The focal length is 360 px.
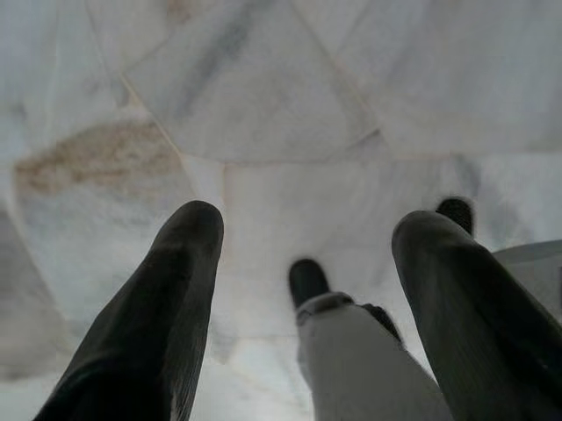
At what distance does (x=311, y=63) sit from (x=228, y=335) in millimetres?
503

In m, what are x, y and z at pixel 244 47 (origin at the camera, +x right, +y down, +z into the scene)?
(-0.065, -0.282, 0.616)

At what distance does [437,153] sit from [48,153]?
2.260 feet

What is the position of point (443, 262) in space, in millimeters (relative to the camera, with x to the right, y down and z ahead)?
(35, 12, 76)

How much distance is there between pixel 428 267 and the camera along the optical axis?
82 mm

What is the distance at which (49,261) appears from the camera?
24.63 inches

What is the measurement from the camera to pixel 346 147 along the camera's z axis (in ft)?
2.053

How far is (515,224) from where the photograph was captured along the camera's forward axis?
643 millimetres

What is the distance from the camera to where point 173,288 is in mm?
65

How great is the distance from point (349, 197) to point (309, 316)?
1.338 feet

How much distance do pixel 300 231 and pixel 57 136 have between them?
459 mm

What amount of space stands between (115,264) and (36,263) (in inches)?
5.56

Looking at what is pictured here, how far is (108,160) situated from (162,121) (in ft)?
0.381

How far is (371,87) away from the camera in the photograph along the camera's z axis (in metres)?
0.625

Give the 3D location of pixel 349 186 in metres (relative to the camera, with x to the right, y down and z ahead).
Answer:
(0.119, -0.041, 0.628)

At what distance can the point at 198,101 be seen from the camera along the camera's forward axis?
0.617 meters

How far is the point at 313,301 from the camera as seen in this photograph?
261 mm

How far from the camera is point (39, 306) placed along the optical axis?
628 millimetres
